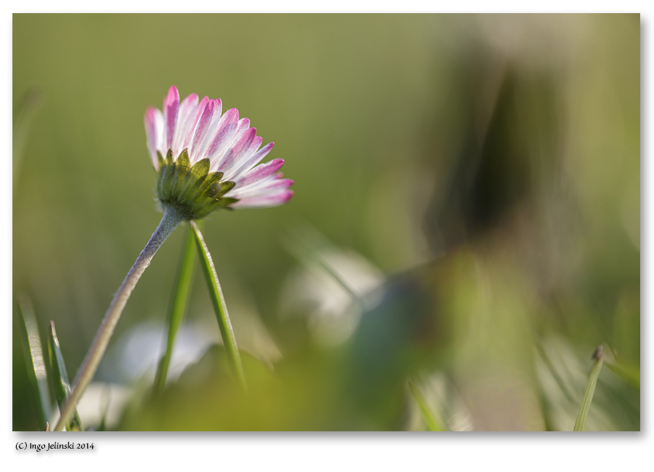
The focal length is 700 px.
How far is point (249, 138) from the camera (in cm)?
8.3
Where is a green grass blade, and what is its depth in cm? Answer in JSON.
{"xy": [219, 306], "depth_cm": 8.6}
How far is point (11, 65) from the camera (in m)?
0.124
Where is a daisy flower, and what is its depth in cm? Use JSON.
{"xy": [191, 193], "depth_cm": 8.1}
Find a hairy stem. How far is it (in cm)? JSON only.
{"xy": [115, 313], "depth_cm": 7.5}
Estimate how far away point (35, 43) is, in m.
0.125
